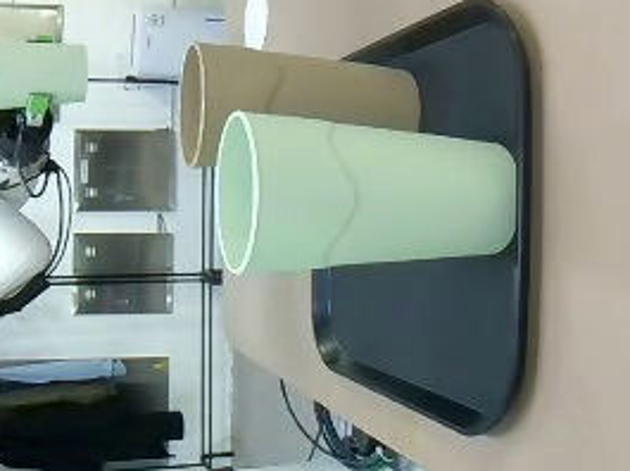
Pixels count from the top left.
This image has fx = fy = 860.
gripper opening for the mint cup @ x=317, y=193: 7.2 centimetres
